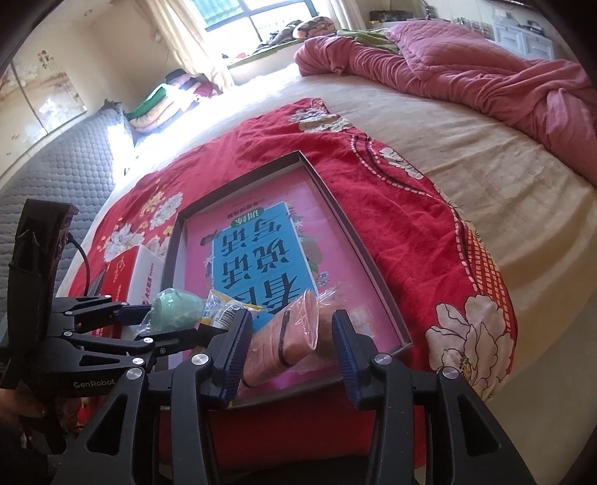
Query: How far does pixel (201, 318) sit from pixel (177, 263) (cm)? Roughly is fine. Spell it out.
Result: Fifteen centimetres
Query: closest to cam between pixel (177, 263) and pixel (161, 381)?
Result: Pixel (161, 381)
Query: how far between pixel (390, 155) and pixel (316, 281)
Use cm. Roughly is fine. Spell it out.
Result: Twenty centimetres
